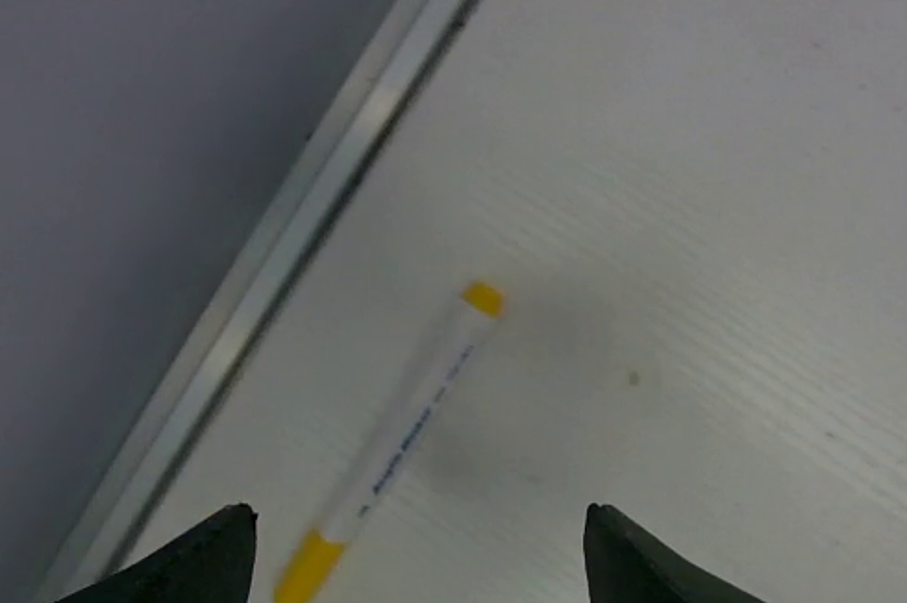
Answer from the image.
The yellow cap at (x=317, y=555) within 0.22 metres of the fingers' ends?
yes

